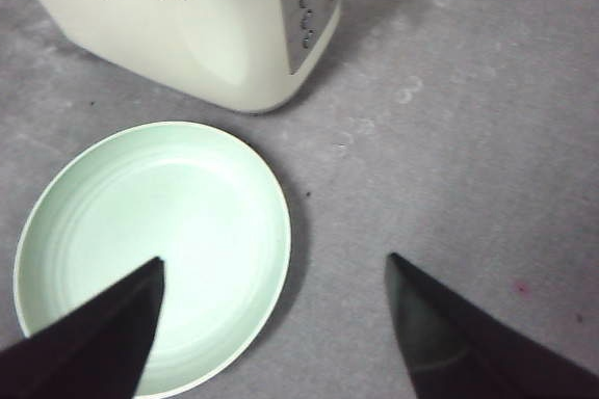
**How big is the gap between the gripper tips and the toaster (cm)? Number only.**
19.6

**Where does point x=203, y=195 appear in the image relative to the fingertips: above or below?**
above

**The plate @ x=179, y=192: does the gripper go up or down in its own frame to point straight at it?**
down

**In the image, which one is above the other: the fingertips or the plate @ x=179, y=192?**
the plate @ x=179, y=192

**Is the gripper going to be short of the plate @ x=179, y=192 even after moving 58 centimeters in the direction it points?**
no

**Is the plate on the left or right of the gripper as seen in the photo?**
left

